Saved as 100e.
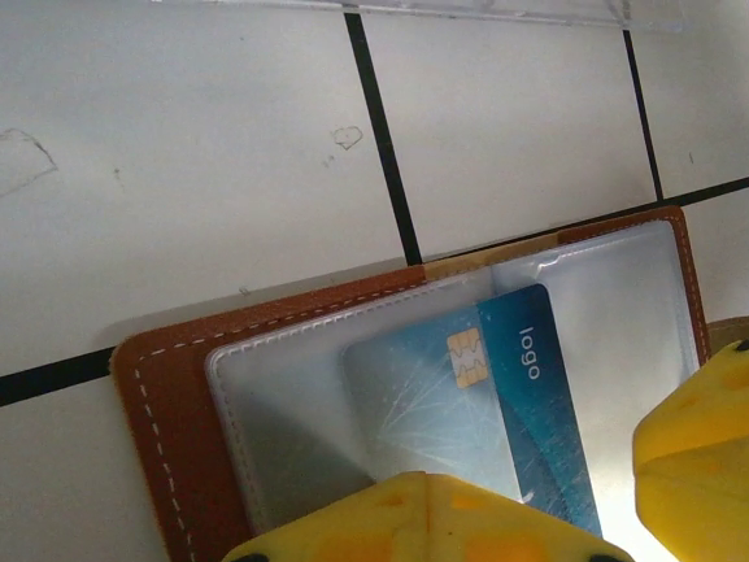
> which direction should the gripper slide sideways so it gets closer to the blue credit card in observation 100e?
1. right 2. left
1
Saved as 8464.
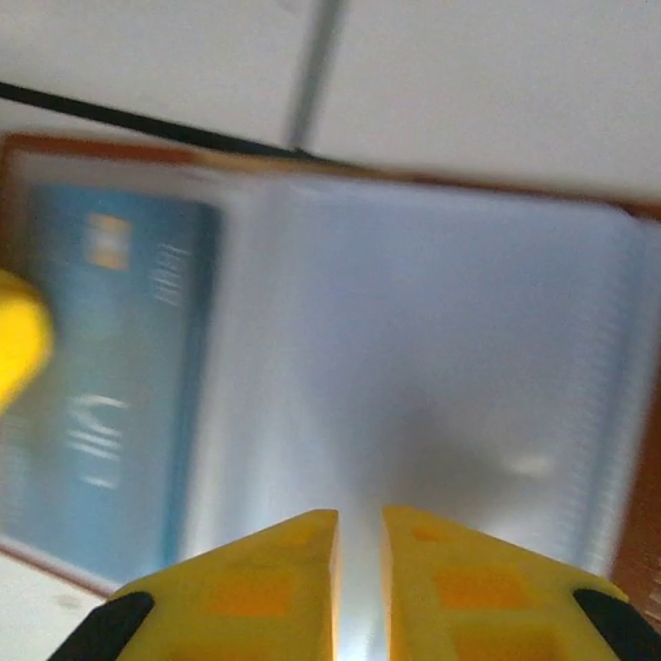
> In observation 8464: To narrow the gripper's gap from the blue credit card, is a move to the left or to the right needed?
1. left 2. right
1
